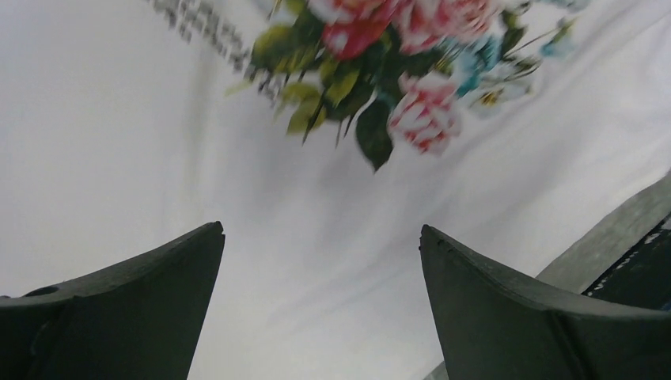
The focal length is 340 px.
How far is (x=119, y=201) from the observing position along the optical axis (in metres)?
0.233

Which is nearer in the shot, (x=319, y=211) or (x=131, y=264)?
(x=131, y=264)

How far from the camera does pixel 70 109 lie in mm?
219

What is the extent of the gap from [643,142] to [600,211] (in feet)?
0.180

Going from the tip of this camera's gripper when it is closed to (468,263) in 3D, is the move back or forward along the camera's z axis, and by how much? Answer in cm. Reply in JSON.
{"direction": "back", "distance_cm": 5.1}

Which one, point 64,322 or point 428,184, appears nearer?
point 64,322

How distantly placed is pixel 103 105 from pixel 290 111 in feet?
0.395

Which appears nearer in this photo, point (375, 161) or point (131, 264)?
point (131, 264)

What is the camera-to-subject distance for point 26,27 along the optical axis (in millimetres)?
207

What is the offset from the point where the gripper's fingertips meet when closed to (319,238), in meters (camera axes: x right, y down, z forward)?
(-0.005, 0.016, 0.099)

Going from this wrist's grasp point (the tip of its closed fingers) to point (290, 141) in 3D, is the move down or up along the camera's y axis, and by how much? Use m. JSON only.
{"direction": "up", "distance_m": 0.051}

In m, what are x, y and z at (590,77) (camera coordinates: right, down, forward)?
(0.173, -0.078, 0.228)

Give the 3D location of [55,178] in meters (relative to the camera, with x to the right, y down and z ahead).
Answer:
(-0.189, -0.009, 0.229)

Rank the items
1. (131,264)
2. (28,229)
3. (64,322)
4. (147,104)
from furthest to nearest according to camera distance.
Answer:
(28,229) → (147,104) → (131,264) → (64,322)

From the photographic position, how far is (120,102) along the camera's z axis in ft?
0.711

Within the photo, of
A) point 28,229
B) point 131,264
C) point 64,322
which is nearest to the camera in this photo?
point 64,322

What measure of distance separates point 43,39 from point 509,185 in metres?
0.321

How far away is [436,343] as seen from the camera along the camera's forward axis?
0.277 meters

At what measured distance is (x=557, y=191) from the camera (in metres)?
0.247

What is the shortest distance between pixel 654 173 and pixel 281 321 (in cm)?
29.9

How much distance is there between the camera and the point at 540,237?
0.255 meters

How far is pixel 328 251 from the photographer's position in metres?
0.251

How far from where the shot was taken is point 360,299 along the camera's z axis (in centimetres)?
26.3

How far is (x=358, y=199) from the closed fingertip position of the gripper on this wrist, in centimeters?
9.6

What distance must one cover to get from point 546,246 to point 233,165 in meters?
0.238

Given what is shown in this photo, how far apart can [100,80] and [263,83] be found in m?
0.103

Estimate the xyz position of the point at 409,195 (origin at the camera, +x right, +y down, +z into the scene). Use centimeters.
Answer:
(5.3, 0.2, 24.3)
